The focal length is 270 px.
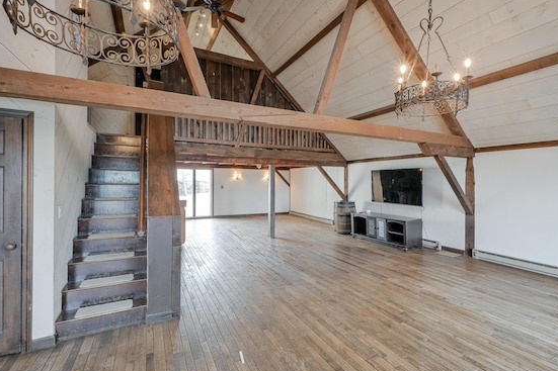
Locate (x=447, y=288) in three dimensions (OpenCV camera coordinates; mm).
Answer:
(2423, 1481, 3785)

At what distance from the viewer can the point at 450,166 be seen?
5651 millimetres

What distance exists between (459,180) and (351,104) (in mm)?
2787

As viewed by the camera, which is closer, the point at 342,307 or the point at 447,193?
the point at 342,307

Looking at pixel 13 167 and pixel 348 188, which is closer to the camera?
pixel 13 167

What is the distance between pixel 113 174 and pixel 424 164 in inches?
244

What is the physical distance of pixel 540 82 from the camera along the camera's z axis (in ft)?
10.8

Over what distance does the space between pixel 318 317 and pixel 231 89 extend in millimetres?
5776

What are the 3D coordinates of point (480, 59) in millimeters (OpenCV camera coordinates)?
(2733, -1715, 3472)

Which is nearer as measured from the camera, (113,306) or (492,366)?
(492,366)

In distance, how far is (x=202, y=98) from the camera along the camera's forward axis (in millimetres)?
2801

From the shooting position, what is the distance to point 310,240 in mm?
6971

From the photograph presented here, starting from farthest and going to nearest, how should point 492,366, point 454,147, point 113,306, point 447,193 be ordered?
point 447,193
point 454,147
point 113,306
point 492,366

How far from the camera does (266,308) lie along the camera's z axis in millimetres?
3339

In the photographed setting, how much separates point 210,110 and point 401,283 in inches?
142

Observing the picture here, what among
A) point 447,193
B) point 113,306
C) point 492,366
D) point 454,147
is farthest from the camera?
point 447,193

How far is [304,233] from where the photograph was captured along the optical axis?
7871 mm

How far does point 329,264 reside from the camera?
4965 millimetres

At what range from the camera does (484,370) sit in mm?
2176

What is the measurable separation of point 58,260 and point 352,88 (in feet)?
17.3

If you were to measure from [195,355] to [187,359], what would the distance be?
0.25 feet

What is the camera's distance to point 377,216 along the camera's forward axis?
658cm

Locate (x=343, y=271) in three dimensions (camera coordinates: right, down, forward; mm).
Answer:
(1112, 1456, 4571)
